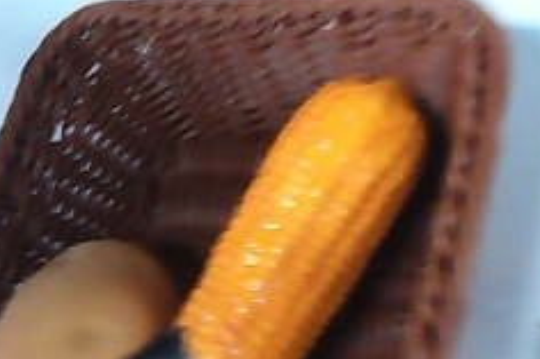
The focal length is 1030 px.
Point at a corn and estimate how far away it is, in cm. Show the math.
Position in the image: (326, 197)
Opposite edges: (231, 222), (347, 292)
Apparent size = √((347 − 231)² + (292 − 222)²) = 135 px
Real size ≈ 4.2 cm
Distance = focal length × real size / apparent size = 1030 × 4.2 / 135 = 32.0 cm
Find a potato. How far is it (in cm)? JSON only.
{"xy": [101, 300], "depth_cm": 31.9}
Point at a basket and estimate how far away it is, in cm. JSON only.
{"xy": [152, 101], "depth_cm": 39.6}
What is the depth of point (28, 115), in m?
0.374
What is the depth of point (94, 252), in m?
0.336
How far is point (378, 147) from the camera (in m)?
0.317
